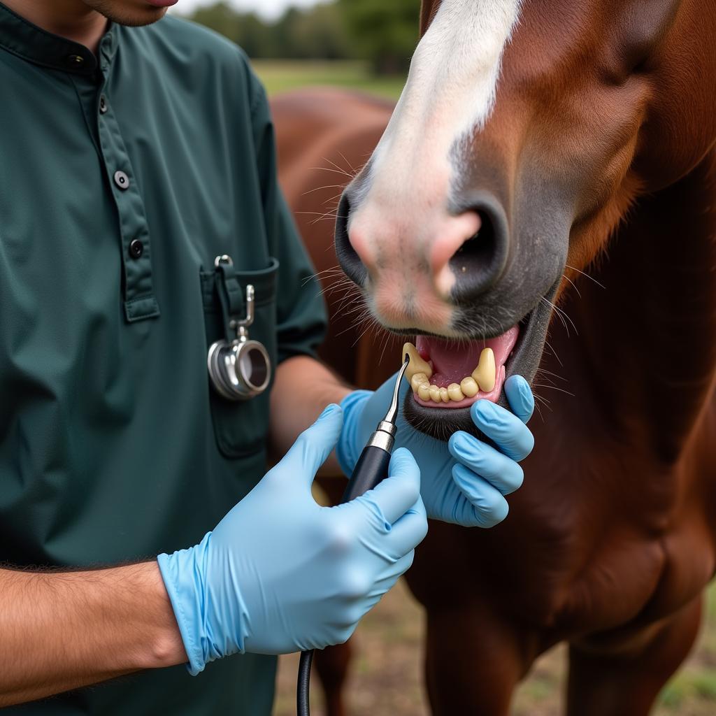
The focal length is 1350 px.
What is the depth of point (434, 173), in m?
0.813
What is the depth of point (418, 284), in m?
0.825
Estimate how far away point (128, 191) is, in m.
1.032
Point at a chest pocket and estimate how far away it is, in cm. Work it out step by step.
Location: (251, 412)
Edges: (238, 456), (245, 271)
Size in the image = √((245 − 238)² + (456 − 271)²) = 185 px
Actual size ≈ 15.4 cm
Depth = focal length × actual size ÷ size in the image = 1350 × 15.4 ÷ 185 = 112.4 cm
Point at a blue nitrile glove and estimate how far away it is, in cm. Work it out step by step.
Location: (295, 558)
Edges: (181, 635), (419, 474)
Size in the image = √((419 − 181)² + (635 − 474)²) = 287 px
Actual size ≈ 19.4 cm
Depth = focal length × actual size ÷ size in the image = 1350 × 19.4 ÷ 287 = 91.3 cm
